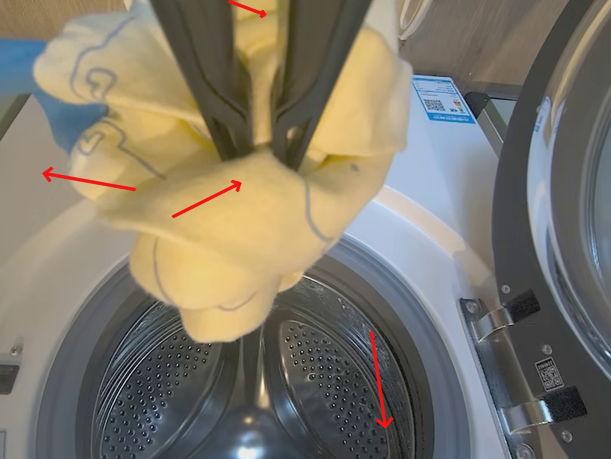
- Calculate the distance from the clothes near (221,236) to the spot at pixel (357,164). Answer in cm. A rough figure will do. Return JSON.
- {"value_cm": 4}
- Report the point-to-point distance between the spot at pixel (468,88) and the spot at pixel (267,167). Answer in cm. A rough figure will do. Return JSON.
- {"value_cm": 71}
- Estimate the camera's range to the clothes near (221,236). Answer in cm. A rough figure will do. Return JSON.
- {"value_cm": 8}
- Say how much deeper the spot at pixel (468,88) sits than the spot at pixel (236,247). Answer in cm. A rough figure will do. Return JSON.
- {"value_cm": 61}
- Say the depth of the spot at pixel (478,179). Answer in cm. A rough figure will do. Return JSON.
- {"value_cm": 47}
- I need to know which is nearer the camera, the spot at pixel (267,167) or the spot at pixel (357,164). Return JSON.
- {"value": "spot at pixel (267,167)"}
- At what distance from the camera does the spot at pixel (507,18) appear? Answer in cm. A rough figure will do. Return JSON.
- {"value_cm": 60}
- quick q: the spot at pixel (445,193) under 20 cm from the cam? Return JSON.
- {"value": false}
